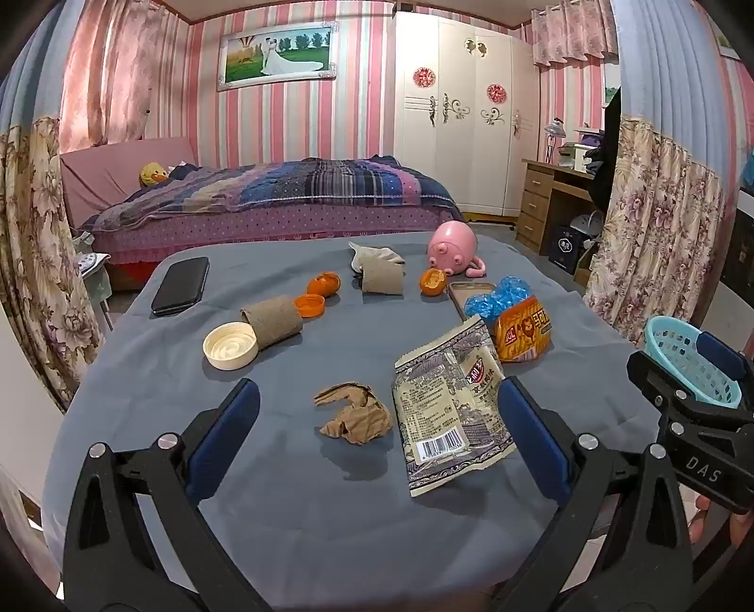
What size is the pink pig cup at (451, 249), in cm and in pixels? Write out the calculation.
True size ≈ 8.7 cm
Opposite edges: (443, 222), (459, 273)
Apparent size = sqrt((459 - 443)^2 + (273 - 222)^2) = 53 px
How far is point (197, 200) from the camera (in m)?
1.150
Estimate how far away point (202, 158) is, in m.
2.623
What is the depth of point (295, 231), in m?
1.266
